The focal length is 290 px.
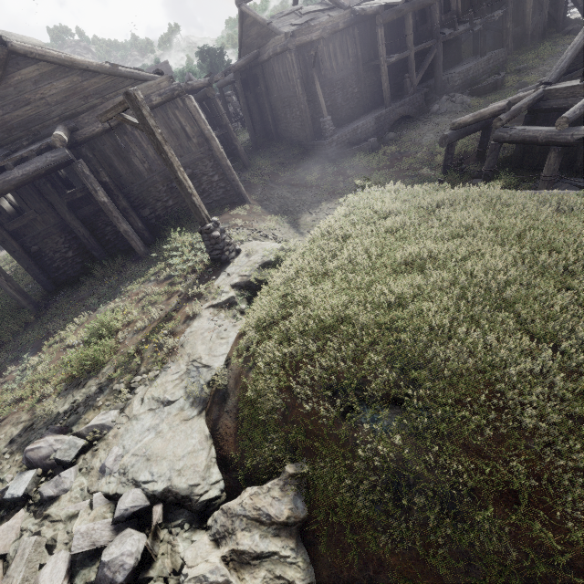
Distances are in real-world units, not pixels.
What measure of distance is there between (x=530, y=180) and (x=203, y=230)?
13.4 meters

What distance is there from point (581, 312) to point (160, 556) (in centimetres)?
654

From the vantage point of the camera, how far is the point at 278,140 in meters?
24.2

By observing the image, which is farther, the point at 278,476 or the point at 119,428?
the point at 119,428

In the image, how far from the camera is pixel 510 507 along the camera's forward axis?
2.88 meters

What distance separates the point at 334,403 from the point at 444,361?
160 cm

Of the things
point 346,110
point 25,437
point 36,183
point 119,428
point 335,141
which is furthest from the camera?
point 346,110

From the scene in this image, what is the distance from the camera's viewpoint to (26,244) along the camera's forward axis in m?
12.4

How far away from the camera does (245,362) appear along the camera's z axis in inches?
219

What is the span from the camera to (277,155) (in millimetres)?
21812

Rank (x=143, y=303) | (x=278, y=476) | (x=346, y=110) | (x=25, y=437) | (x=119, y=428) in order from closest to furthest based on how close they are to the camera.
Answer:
(x=278, y=476)
(x=119, y=428)
(x=25, y=437)
(x=143, y=303)
(x=346, y=110)

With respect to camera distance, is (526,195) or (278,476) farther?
(526,195)

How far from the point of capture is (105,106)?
1153 cm

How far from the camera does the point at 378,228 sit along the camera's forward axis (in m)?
6.13

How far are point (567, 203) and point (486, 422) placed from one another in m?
4.26

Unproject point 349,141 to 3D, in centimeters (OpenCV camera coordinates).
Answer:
(380, -984, 1914)

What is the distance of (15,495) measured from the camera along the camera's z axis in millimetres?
4762

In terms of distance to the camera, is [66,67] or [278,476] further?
[66,67]

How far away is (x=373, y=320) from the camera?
179 inches

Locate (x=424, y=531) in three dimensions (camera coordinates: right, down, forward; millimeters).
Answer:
(1407, 2538, 3094)

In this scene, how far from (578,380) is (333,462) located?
9.81ft

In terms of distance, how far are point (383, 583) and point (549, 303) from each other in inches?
154

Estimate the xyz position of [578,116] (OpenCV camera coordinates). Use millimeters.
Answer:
(9322, -5724, 9516)
